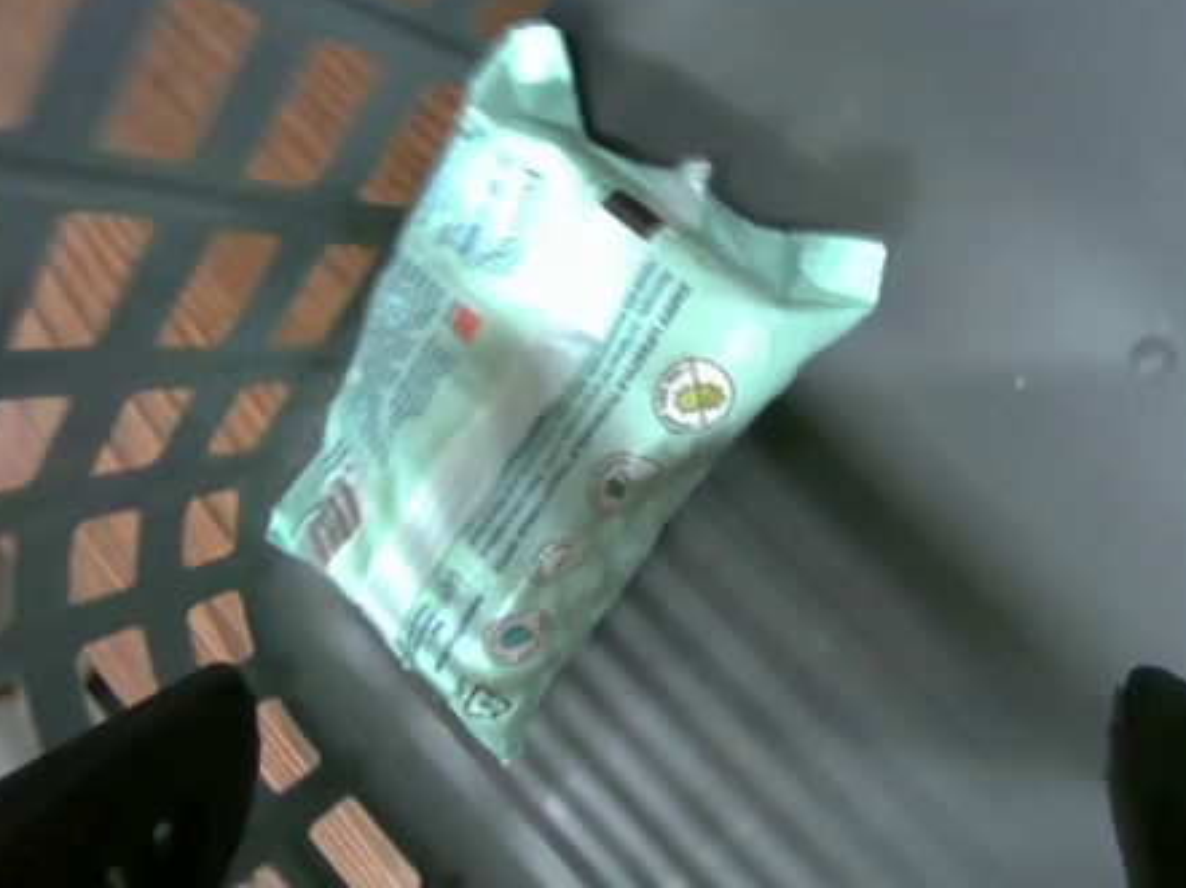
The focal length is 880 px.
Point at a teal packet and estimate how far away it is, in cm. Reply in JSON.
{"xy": [599, 320], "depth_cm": 14.3}
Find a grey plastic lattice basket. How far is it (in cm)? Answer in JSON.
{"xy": [38, 167], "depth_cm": 10.9}
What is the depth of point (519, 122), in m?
0.150
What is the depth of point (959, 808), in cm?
16.3
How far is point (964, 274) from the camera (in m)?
0.149
